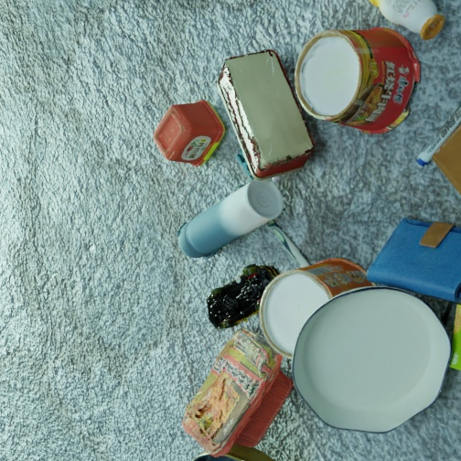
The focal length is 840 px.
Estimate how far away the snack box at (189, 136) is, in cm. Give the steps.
Edges: (154, 132), (224, 132)
Actual size across the line of sight ≈ 11.1 cm
Size in pixels = 224 - 154 = 70 px
Distance from the camera = focal length * actual size / size in pixels = 840 * 11.1 / 70 = 133.2 cm
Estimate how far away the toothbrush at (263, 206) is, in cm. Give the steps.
Edges: (260, 180), (298, 265)
Actual size across the line of sight ≈ 14.2 cm
Size in pixels = sqrt((298 - 260)^2 + (265 - 180)^2) = 93 px
Distance from the camera = focal length * actual size / size in pixels = 840 * 14.2 / 93 = 128.3 cm
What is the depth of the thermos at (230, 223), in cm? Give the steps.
Edges: (179, 246), (279, 191)
Actual size across the line of sight ≈ 17.5 cm
Size in pixels = sqrt((279 - 179)^2 + (246 - 191)^2) = 114 px
Distance from the camera = focal length * actual size / size in pixels = 840 * 17.5 / 114 = 128.9 cm
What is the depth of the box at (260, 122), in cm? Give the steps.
Edges: (242, 54), (284, 172)
Actual size across the line of sight ≈ 17.6 cm
Size in pixels = sqrt((284 - 242)^2 + (172 - 54)^2) = 125 px
Distance from the camera = focal length * actual size / size in pixels = 840 * 17.6 / 125 = 118.3 cm
